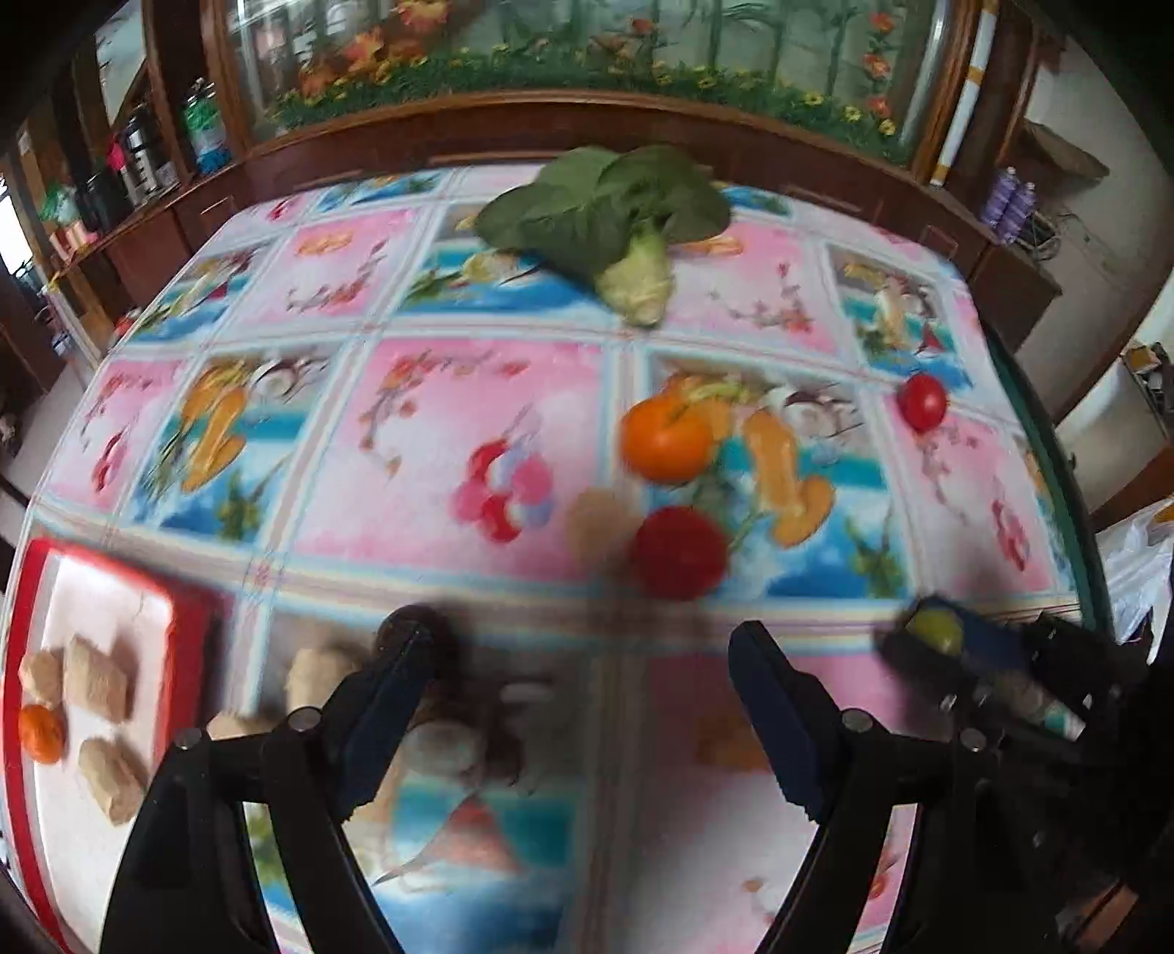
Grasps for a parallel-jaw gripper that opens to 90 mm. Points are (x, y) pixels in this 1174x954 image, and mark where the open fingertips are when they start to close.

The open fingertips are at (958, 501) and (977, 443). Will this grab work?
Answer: No

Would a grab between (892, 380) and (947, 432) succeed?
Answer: Yes

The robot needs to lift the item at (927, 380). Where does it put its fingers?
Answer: [[886, 379], [948, 443]]

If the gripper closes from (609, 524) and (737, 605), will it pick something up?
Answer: Yes

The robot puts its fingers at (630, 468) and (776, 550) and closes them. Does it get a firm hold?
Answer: No

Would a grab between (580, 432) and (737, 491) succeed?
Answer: Yes

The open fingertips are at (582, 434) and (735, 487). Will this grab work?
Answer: Yes

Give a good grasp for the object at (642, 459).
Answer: [[566, 442], [751, 468]]

